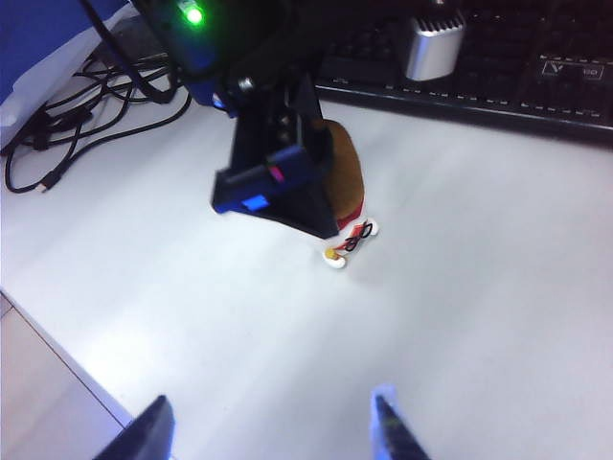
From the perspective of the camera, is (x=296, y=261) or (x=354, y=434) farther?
(x=296, y=261)

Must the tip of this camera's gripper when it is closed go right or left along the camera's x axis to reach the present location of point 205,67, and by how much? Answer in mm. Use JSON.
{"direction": "left", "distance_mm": 37}

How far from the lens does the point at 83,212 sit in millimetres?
410

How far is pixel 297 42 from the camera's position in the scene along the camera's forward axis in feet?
0.61

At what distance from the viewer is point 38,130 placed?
49.2cm

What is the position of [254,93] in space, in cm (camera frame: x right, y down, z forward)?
(-2.6, -6.0, 19.4)

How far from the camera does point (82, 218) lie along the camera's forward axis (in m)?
0.41

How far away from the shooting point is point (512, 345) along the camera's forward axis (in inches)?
10.44

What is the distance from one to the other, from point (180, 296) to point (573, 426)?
10.45 inches

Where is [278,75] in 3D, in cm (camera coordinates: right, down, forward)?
(-1.5, -6.8, 19.3)

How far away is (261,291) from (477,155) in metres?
0.21

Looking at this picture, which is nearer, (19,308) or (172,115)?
(19,308)

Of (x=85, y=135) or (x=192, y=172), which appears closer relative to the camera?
(x=192, y=172)

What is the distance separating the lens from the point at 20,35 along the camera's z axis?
0.52 meters

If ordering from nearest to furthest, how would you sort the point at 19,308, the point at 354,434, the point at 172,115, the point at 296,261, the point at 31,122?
1. the point at 354,434
2. the point at 296,261
3. the point at 19,308
4. the point at 172,115
5. the point at 31,122

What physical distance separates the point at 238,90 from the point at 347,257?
0.17 m

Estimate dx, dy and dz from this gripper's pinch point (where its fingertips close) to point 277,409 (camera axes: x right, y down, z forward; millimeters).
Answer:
(-12, 74, 173)

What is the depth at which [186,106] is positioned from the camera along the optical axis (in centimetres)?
47.6

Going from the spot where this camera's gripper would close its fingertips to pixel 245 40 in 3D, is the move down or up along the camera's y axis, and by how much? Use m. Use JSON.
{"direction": "up", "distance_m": 0.115}

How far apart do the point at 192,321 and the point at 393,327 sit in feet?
0.47

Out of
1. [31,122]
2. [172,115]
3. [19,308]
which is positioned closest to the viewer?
[19,308]

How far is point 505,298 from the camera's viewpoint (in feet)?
0.93

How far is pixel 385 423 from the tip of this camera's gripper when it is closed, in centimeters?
2.7

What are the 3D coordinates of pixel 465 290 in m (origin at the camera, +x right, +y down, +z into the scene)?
(0.102, 0.042, 0.292)

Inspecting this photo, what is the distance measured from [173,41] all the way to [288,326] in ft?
0.63

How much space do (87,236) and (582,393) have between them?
39.0 cm

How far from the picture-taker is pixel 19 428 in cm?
115.1
